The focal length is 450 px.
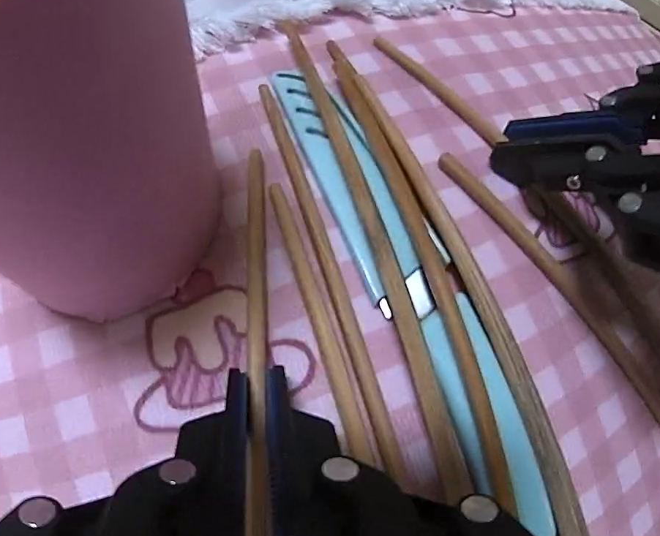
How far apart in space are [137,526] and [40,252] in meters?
0.061

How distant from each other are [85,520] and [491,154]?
6.84 inches

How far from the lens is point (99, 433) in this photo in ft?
0.374

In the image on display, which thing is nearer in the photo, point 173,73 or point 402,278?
point 173,73

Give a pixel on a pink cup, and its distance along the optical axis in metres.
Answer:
(28, 102), 0.050 metres

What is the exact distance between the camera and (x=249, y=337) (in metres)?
0.130

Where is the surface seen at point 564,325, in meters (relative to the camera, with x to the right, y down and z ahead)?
(0.087, 0.020, 0.148)

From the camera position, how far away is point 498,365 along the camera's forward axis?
0.131m

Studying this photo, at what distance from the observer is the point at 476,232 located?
0.513 ft

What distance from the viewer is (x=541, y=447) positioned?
123mm

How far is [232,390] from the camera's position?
10.8 centimetres

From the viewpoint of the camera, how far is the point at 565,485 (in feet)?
0.395

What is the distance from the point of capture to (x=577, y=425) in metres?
0.135

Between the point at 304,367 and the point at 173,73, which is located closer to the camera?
the point at 173,73

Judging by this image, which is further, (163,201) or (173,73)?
(163,201)

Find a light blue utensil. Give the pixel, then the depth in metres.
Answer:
(402, 263), 0.141 metres

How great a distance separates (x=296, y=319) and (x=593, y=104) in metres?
0.192

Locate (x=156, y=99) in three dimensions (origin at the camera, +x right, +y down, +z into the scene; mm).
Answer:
(-31, -32, 76)
